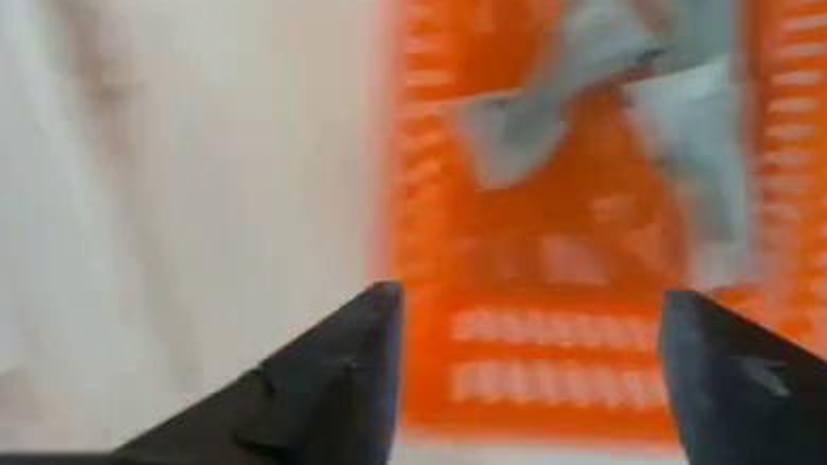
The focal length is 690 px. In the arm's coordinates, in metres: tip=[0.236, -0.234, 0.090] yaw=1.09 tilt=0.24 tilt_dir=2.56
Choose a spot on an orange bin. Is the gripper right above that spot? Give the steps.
Orange bin: at (539, 262)
Where the gripper would land: (509, 240)
Offset right in the picture ≈ 0.008 m
Offset up in the picture ≈ -0.007 m
Picture right, in the arm's axes = (cos(yaw), sin(yaw)) = (cos(1.09), sin(1.09)) = (0.462, 0.887)
Picture up, in the arm's axes = (-sin(yaw), cos(yaw)) = (-0.887, 0.462)
Move = offset right * picture right + offset up * picture up = 0.008 * (0.462, 0.887) + (-0.007) * (-0.887, 0.462) = (0.010, 0.004) m
Target = tip + move = (0.236, -0.234) + (0.010, 0.004) = (0.246, -0.230) m
Distance to move = sqrt(0.010^2 + 0.004^2) = 0.011 m
Lined up (within 0.02 m)? 0.011 < 0.02, so yes
